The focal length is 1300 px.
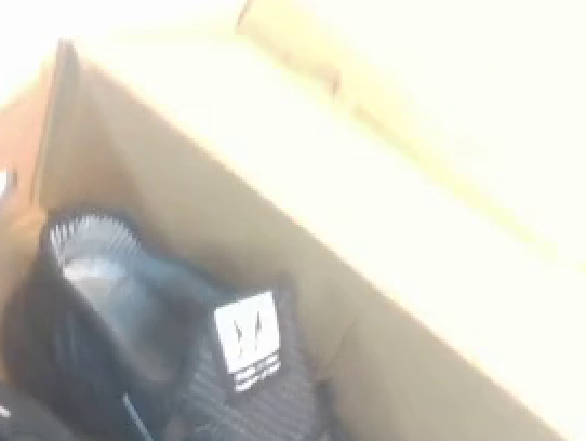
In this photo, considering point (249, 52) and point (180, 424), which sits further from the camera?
point (249, 52)

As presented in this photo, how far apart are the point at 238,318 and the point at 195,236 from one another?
0.298 feet

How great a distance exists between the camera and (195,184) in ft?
2.008

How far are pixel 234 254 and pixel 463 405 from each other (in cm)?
13.0

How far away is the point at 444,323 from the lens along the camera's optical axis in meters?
0.575

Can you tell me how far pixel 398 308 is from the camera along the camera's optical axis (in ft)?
1.886

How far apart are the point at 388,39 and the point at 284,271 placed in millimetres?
197

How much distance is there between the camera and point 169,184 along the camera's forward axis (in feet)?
2.044

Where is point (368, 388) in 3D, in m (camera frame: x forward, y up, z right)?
(0.614, -0.079, 0.036)

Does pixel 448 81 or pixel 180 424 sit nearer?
pixel 180 424

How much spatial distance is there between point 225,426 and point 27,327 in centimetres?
11.8

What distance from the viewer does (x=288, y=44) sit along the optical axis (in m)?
0.768

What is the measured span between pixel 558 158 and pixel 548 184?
17 mm

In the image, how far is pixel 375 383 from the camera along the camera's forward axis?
2.001ft

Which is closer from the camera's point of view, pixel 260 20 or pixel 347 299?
pixel 347 299

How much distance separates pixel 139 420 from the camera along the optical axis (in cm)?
57.2

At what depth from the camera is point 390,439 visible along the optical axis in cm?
62.4

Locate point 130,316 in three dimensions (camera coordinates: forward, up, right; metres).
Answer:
(0.581, -0.043, -0.073)

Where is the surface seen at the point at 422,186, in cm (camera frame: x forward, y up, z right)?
(70.6, 1.8, 7.0)

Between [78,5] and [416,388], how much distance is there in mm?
348

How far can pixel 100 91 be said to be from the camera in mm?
617
